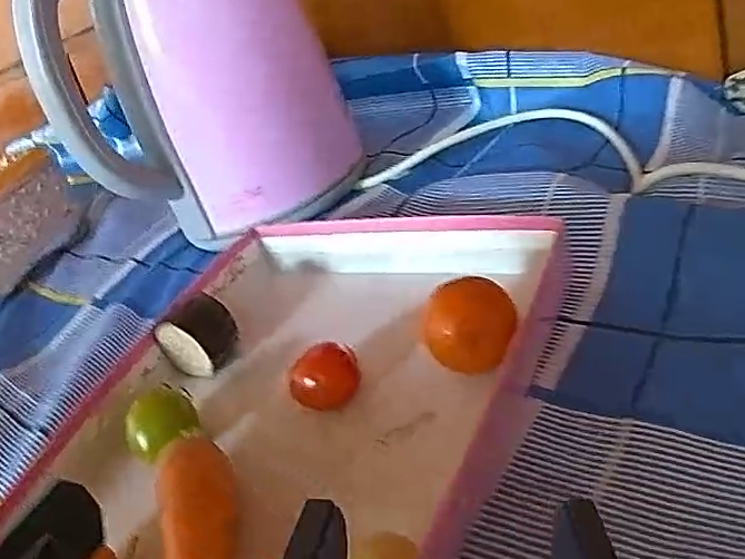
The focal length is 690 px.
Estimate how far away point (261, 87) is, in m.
0.391
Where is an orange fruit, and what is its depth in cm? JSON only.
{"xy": [471, 317], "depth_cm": 26.5}
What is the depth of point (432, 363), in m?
0.297
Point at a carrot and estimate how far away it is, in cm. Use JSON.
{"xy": [193, 483], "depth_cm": 23.4}
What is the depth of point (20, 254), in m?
0.510
